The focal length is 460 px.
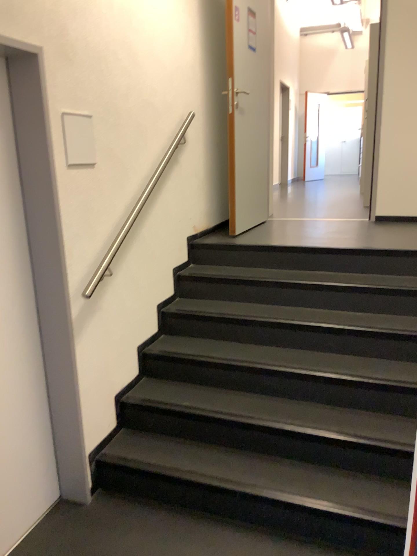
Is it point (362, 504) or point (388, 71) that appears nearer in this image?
point (362, 504)

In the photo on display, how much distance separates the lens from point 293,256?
123 inches

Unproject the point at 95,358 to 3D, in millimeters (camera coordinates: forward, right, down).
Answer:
(2305, -558, 431)

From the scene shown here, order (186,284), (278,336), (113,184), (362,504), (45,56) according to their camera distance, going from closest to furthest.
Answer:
(45,56)
(362,504)
(113,184)
(278,336)
(186,284)

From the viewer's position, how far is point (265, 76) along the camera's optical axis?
356cm

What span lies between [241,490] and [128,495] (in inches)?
22.5

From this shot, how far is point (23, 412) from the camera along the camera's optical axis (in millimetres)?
2010

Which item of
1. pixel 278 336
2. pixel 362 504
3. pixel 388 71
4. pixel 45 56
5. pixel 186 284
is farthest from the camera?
pixel 388 71

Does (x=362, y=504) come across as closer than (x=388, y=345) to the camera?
Yes

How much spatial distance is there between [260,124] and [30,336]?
7.86ft

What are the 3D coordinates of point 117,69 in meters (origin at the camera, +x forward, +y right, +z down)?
(2.30, -0.45, -1.00)

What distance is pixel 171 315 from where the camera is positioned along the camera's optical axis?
2.91 m

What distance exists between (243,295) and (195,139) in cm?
126

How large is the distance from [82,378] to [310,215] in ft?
8.81

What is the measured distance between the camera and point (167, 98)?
288cm

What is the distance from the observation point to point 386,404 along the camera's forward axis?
2.26 meters

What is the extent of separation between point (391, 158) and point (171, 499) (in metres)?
3.10

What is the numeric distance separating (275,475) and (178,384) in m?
0.75

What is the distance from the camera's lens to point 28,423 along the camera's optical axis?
6.70 feet

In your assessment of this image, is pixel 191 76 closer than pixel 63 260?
No

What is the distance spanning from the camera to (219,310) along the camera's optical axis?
2855 mm

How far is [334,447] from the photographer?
2.15 meters

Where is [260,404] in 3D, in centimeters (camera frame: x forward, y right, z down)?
(239, 27, 68)
